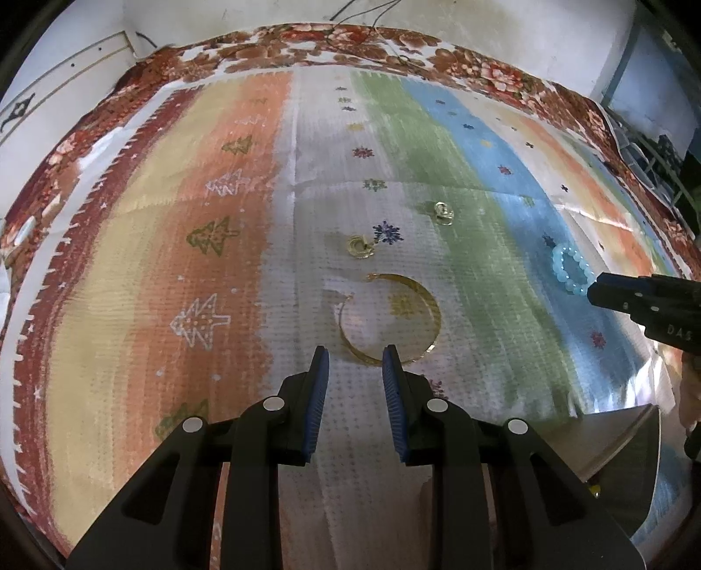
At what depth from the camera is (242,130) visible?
0.869 ft

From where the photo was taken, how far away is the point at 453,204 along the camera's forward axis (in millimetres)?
234

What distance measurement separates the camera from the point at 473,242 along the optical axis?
213 millimetres

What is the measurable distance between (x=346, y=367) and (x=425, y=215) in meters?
0.145

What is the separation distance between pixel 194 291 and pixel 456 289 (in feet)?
0.595

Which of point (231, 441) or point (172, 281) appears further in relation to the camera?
point (172, 281)

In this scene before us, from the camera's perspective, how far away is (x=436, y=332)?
16.5 cm

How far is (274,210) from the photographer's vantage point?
200 mm

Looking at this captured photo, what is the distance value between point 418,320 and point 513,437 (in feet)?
0.367

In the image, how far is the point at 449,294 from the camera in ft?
0.597

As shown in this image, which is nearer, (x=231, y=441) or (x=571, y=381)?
(x=231, y=441)

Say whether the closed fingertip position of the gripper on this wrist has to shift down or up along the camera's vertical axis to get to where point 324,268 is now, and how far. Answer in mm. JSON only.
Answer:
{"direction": "up", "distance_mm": 49}

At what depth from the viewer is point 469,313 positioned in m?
0.176

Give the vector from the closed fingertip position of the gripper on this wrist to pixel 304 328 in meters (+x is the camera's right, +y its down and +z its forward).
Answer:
(-0.029, -0.012, 0.023)

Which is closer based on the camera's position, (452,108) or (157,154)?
(157,154)

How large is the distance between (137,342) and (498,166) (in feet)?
1.365

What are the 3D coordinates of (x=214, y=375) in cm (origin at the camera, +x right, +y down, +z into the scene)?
(-7.9, 4.8, 13.0)

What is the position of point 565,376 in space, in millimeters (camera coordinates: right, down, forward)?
(165, 68, 155)

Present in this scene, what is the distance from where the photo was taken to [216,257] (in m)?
0.170

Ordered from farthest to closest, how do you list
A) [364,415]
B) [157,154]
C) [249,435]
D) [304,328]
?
[157,154]
[304,328]
[364,415]
[249,435]

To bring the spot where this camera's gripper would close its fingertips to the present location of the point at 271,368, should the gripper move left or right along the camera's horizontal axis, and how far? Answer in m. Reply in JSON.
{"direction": "left", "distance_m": 0.046}

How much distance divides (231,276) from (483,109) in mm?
589

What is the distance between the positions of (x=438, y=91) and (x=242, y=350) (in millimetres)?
602

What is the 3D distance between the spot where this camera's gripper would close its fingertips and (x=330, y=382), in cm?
2.2

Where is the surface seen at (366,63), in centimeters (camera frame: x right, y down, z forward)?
(2.7, -57.2, 50.4)

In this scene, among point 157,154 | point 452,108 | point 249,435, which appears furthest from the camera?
point 452,108

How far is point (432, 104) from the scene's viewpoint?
15.22 inches
